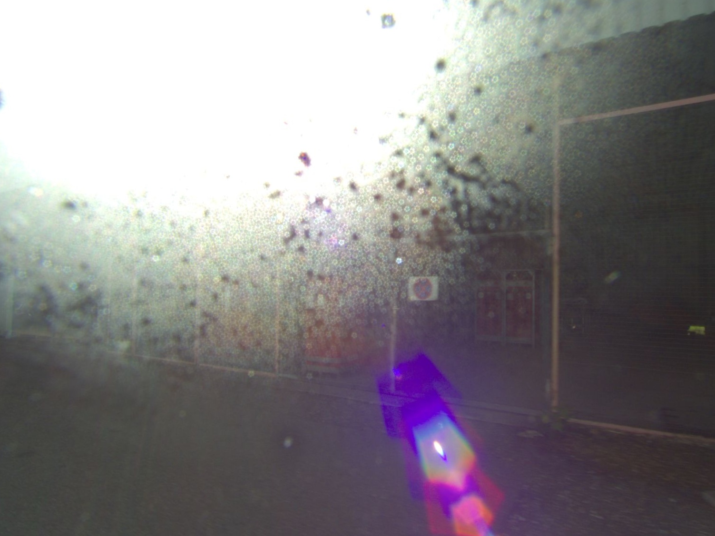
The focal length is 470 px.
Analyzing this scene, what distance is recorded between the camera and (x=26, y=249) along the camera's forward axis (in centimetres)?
2223

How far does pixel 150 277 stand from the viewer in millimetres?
9302

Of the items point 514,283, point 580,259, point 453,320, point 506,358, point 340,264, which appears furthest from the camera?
point 580,259

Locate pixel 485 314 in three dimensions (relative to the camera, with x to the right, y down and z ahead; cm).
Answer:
(334, 115, 1211)

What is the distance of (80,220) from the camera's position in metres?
24.2

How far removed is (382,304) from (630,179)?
9.48 m

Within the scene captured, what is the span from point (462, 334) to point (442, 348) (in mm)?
2420

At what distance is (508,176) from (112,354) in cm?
1124

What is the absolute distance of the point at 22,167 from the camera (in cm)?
1209

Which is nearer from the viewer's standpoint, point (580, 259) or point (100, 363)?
point (100, 363)

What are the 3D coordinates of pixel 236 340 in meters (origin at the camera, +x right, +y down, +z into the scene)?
(-2.13, 1.22, 8.16)

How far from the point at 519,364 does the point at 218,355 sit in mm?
5653

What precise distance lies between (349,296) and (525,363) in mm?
3979

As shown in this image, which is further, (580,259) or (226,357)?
(580,259)

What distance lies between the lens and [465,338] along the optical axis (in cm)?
1332

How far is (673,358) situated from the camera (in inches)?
391

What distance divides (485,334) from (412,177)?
17.8ft

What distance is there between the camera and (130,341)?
384 inches

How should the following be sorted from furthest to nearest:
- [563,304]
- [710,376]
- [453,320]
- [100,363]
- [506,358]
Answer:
[453,320] > [506,358] > [100,363] > [710,376] > [563,304]

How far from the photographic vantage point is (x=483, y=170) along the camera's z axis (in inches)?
544

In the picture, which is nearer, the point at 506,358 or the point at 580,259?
the point at 506,358

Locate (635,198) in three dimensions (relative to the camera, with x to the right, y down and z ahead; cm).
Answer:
(912, -218, 1535)

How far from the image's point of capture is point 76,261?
24.1 m
